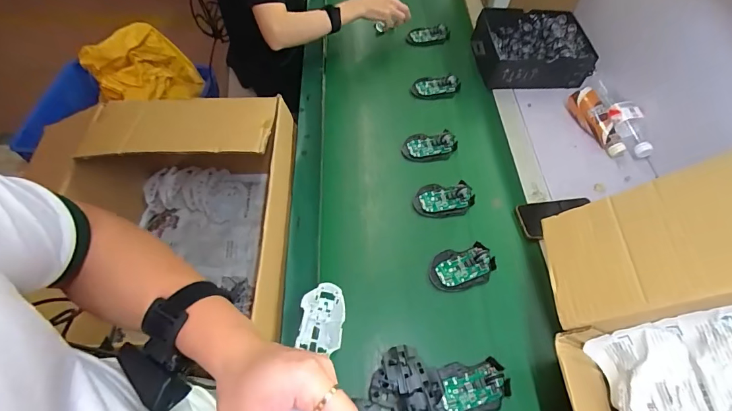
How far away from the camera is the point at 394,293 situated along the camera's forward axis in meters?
0.720

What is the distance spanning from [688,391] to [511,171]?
45.4 centimetres

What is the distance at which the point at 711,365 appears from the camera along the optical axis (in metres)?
0.438

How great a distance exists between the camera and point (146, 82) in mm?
1379

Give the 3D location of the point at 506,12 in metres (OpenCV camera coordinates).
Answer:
(0.339, -0.466, 0.957)

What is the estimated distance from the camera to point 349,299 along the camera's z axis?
736mm

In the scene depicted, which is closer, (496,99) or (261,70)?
(496,99)

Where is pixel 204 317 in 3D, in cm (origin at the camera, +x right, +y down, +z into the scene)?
(-13.6, 9.5, 33.5)

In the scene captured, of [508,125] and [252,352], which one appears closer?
[252,352]

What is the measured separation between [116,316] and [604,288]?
0.542 metres

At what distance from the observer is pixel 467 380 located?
1.899ft

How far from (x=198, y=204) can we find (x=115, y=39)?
83.3 centimetres

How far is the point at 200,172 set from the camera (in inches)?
39.12

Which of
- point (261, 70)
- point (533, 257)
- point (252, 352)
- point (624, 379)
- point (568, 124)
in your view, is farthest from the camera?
point (261, 70)

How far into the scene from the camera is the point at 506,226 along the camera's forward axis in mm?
723

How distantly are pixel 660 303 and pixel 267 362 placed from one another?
0.416 meters

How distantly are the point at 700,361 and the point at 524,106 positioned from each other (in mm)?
613

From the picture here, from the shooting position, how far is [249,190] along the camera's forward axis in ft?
3.384

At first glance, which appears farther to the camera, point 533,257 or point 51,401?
point 533,257

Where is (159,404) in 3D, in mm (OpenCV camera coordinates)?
(-170, 164, 326)

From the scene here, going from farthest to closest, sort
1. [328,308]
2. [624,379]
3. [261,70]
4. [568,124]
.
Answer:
[261,70] → [568,124] → [328,308] → [624,379]

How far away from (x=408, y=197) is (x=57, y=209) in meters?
0.551

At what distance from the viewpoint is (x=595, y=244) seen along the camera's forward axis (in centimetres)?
52.9
